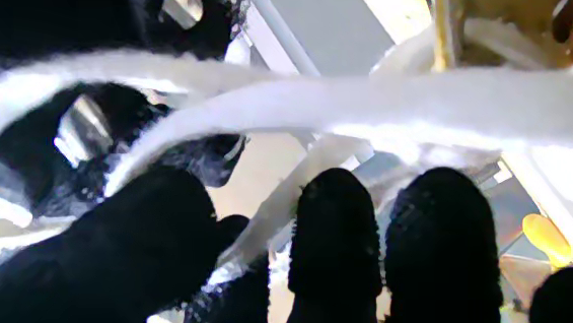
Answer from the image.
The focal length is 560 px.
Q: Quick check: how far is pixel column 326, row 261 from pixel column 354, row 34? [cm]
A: approx 51.3 cm
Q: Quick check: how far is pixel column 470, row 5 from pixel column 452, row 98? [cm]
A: approx 2.4 cm
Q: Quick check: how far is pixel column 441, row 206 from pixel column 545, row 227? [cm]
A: approx 43.6 cm
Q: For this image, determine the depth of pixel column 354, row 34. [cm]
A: 58.6 cm, roughly.
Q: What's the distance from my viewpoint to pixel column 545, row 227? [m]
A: Roughly 0.477 m.
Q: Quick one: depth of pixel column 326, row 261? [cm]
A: 10.0 cm or so.
